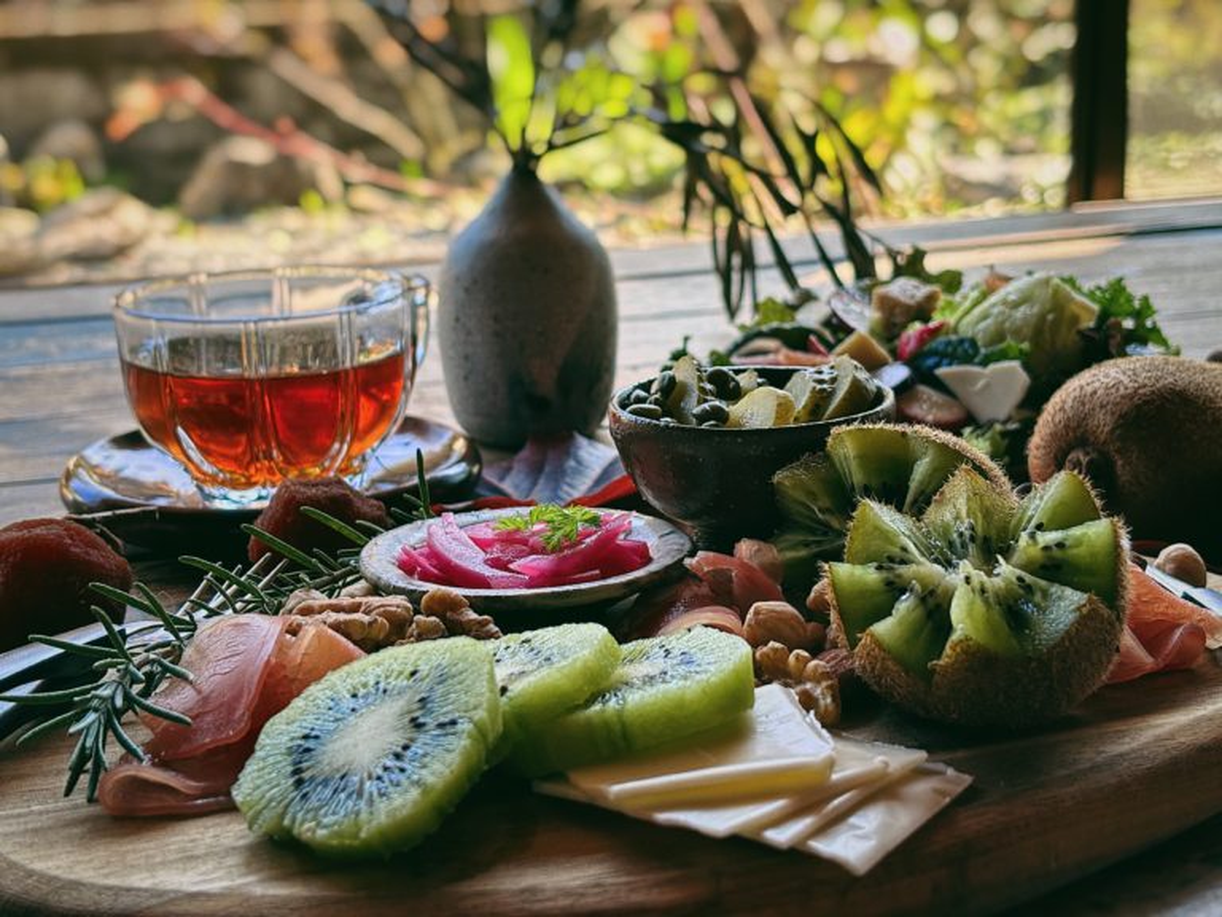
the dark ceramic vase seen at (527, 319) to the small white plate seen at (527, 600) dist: 24 cm
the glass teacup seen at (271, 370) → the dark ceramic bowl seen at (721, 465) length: 16 cm
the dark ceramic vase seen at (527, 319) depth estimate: 81 cm
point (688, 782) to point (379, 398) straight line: 26 cm
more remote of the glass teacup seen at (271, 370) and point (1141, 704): the glass teacup seen at (271, 370)
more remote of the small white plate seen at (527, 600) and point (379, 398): point (379, 398)
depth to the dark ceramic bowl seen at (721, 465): 62 cm
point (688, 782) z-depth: 50 cm
